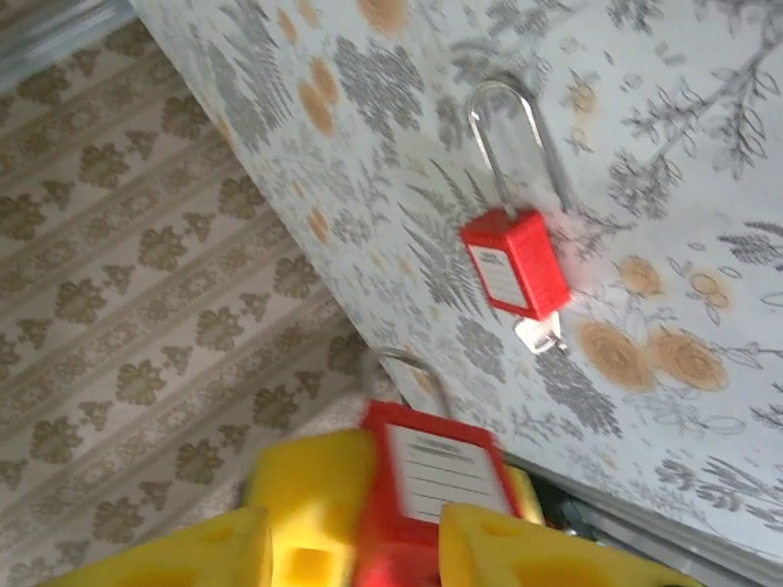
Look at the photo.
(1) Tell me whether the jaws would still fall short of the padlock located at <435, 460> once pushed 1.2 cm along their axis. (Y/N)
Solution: Y
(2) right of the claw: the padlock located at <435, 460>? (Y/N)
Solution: Y
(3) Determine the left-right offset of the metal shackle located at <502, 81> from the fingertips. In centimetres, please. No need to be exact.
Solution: Right 6 cm
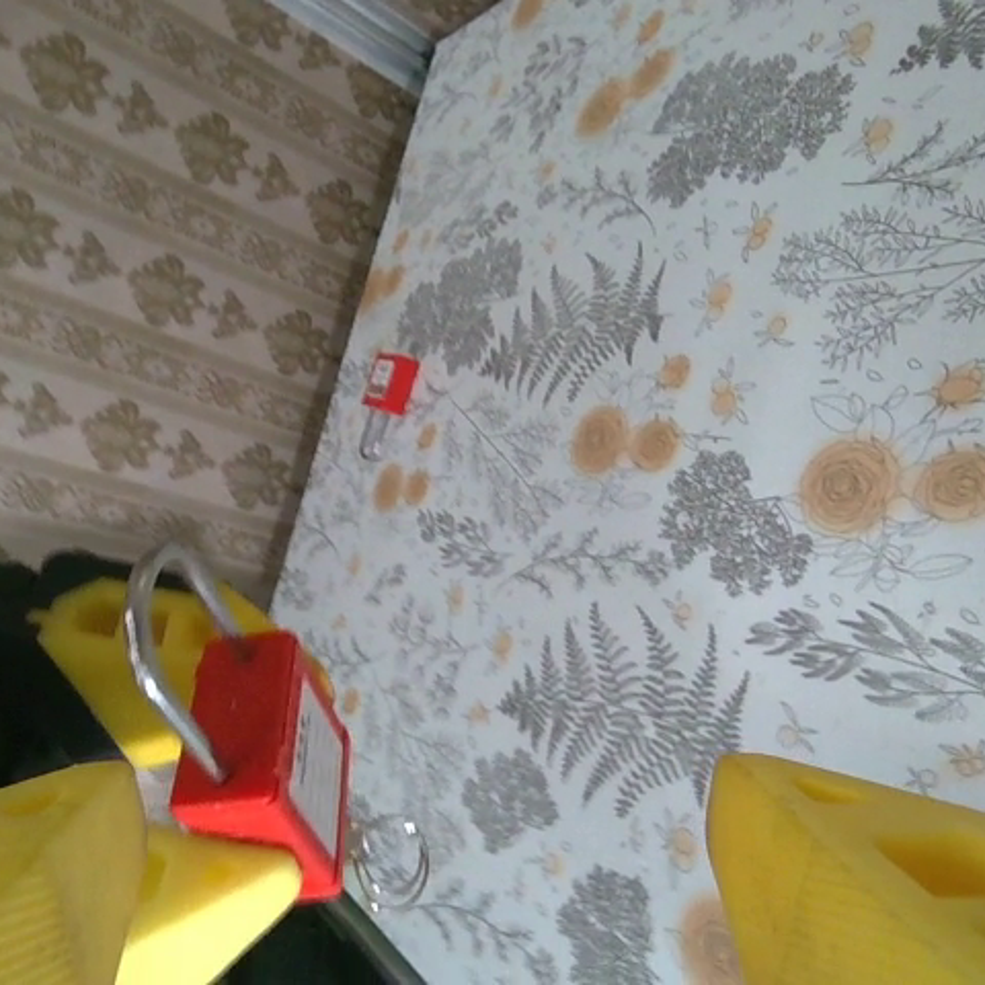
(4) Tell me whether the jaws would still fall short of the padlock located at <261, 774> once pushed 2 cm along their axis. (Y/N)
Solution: Y
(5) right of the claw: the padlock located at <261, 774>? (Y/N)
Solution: N
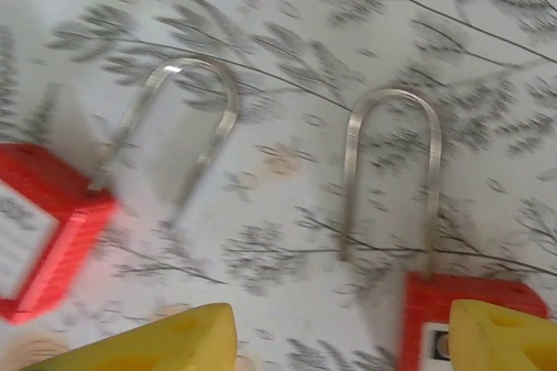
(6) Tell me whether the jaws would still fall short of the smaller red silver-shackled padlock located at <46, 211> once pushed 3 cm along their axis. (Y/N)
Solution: Y
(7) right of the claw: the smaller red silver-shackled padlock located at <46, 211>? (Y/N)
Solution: N
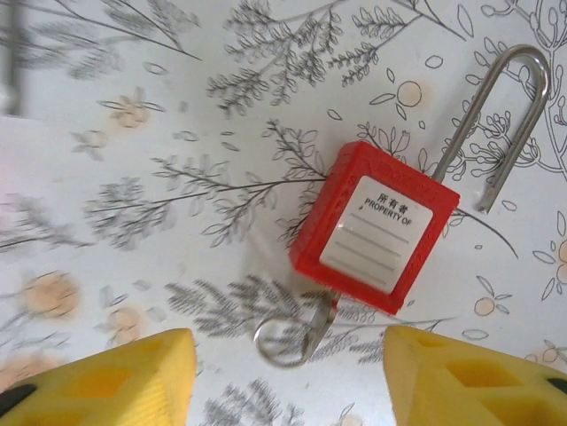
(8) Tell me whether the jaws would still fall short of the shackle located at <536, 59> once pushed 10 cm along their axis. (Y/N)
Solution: N
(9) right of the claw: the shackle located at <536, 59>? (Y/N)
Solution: Y
